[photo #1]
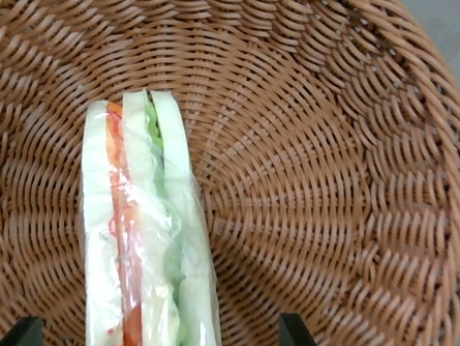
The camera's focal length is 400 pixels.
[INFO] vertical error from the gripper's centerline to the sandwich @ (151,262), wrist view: up by 2 cm
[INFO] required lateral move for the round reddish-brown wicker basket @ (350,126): right
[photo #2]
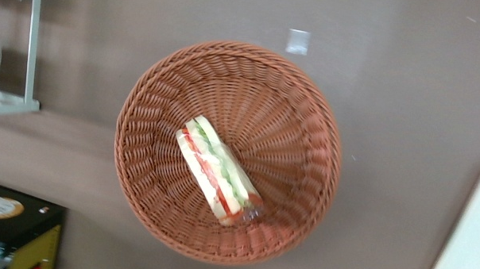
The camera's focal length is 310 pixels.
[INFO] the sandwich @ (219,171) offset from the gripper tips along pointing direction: 20 cm
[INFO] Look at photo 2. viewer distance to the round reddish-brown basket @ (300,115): 41 cm
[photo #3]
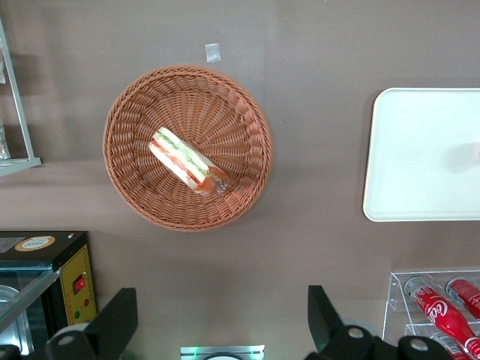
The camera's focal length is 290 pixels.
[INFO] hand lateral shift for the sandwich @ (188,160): left by 7 cm
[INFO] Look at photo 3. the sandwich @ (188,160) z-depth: 46 cm
